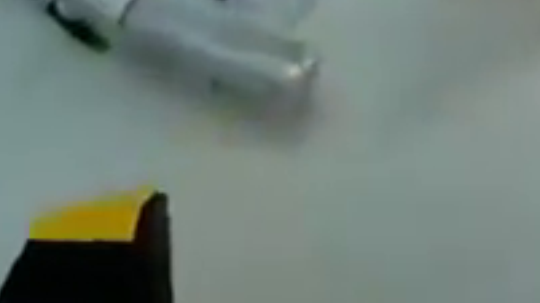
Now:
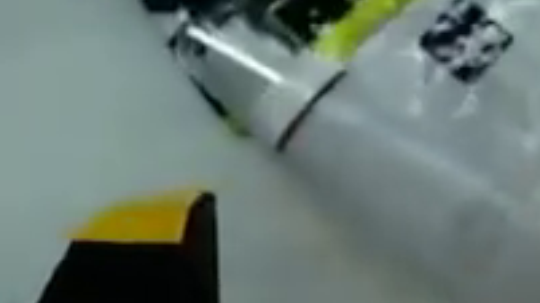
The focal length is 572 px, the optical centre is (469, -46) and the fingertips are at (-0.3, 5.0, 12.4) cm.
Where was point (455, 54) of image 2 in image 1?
out of view
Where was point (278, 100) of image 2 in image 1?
[112, 7]
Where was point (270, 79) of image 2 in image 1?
out of view
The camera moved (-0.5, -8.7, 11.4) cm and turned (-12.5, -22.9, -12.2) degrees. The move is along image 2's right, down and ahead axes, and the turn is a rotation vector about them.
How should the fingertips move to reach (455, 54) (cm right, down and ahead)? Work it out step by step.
Match in image 1: out of view, so can't triangulate
Depth by eye ≈ 16.8 cm
Right of the camera = (x - centre x) × depth / focal length = (455 - 469) × 16.8 / 572 = -0.4 cm
Down from the camera = (y - centre y) × depth / focal length = (54 - (-46)) × 16.8 / 572 = 2.9 cm
From the fingertips = (right, down, depth) - fingertips = (-0.4, 2.9, 16.8) - (-0.3, 5.0, 12.4) = (-0.1, -2.1, 4.4) cm
Between the fingers? no
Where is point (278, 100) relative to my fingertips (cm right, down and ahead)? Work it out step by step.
Match in image 1: (112, 7)
Lens distortion: large, but it has little effect on this depth
Without the rotation = (112, 7) rotated by (12.5, 22.9, 12.2) degrees = (384, -162)
Disparity in y = -162 - 100 = -262 px
Pixels from centre = -162 - (-46) = -116 px
Depth = (focal length × move down - pixels from centre × move ahead) / disparity = (572 × (-8.7) - (-116) × 11.4) / (-262) = (-4976.4 - (-1322.4)) / (-262) = -3654 / (-262) = 13.9 cm
Right of the camera ≈ -5.0 cm
Down from the camera ≈ 3.8 cm
From the fingertips = (right, down, depth) - fingertips = (-5.0, 3.8, 13.9) - (-0.3, 5.0, 12.4) = (-4.7, -1.2, 1.5) cm
Between the fingers? no
